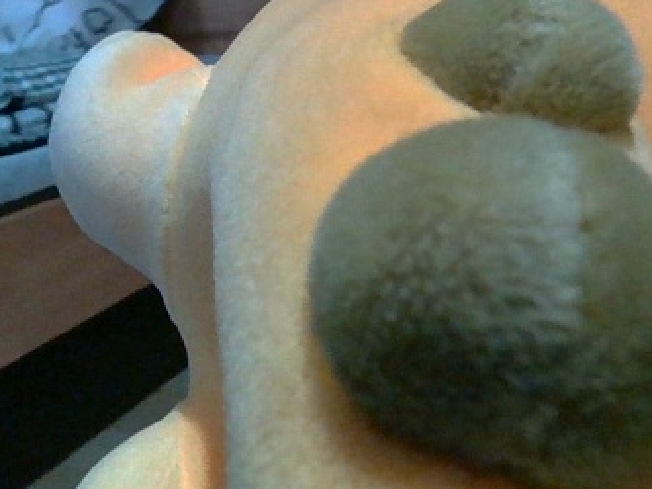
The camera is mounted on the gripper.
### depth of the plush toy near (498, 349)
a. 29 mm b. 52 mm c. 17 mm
b

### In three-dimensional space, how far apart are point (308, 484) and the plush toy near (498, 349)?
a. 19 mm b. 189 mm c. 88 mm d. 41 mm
a

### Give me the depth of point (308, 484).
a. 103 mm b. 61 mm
b

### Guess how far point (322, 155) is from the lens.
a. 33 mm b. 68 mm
b

